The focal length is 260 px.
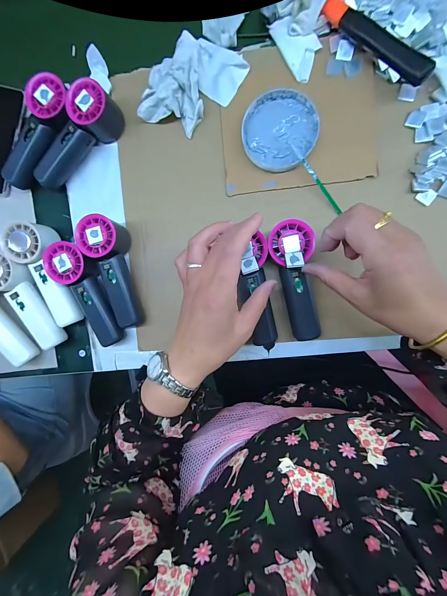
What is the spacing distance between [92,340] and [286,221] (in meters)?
0.339

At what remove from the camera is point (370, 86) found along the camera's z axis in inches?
13.50

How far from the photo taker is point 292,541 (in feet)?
0.539

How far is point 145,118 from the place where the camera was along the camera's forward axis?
36.6cm

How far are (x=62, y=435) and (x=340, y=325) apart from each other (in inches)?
26.16

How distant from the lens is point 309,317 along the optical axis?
0.336 meters

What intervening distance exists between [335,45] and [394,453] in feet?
1.584

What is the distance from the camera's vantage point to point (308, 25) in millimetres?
338

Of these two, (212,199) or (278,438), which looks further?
(212,199)

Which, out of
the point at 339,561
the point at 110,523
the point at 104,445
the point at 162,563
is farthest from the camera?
the point at 104,445

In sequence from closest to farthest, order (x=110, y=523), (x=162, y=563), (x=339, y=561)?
(x=339, y=561), (x=162, y=563), (x=110, y=523)

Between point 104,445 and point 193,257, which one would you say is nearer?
point 193,257

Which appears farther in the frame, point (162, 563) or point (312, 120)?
point (312, 120)

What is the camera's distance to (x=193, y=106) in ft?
1.156

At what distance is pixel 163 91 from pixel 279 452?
1.448 ft

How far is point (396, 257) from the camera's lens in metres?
0.211

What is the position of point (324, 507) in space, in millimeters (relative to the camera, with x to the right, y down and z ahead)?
(74, 154, 188)

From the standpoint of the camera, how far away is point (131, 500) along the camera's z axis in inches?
10.16

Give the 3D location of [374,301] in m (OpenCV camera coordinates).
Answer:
(0.141, 0.004, 0.239)

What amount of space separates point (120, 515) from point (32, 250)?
340mm

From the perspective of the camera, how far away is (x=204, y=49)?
0.366 meters

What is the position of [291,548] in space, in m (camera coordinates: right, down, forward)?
(0.042, 0.156, 0.159)

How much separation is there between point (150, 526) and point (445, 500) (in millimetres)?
235
